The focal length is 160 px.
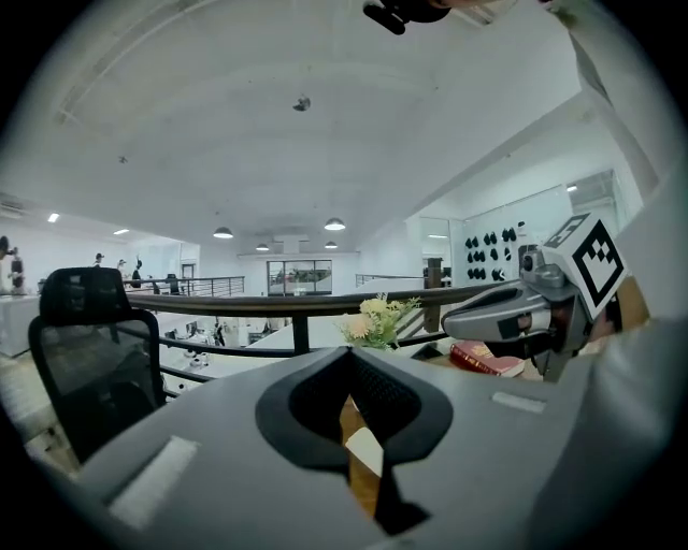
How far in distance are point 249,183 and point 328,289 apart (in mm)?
4115

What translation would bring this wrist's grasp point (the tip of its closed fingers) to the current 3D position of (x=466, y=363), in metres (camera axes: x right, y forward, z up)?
(0.446, 0.404, -0.300)

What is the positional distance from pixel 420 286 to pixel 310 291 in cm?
430.1

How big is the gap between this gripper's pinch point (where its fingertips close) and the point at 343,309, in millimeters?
510

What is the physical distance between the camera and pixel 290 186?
3.46 metres

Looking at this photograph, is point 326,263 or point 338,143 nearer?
point 338,143

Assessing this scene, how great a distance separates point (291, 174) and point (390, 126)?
2.18 m

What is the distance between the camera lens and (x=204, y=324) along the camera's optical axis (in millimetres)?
3356

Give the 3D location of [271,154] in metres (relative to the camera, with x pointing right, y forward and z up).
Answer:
(-1.456, 2.467, 2.228)

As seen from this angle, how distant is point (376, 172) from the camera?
324.0cm

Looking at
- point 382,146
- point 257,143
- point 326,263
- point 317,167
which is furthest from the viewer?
point 326,263

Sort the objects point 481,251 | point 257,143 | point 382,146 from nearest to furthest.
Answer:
point 257,143 → point 382,146 → point 481,251

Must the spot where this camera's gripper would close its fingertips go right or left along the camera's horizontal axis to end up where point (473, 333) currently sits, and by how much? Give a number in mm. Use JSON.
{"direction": "right", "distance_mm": 109}

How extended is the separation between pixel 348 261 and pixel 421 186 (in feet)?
12.97

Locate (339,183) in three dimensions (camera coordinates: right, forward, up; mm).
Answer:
(-252, 3547, 2134)

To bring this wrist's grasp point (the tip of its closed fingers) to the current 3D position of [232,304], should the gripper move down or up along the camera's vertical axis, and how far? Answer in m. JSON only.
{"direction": "down", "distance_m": 0.066}

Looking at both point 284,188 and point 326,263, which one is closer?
point 284,188

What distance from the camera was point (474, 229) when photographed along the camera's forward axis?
11.980ft

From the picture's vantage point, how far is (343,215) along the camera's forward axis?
498.7cm

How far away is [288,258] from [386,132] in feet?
15.63

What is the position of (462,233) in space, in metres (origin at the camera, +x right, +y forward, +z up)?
(3.084, 3.896, 1.101)

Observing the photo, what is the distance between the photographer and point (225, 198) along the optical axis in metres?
3.38

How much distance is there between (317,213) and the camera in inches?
188.64

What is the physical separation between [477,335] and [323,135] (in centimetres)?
325.1

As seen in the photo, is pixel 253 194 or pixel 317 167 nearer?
pixel 317 167

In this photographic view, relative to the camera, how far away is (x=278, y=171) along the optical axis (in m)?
2.95

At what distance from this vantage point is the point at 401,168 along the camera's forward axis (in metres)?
2.69
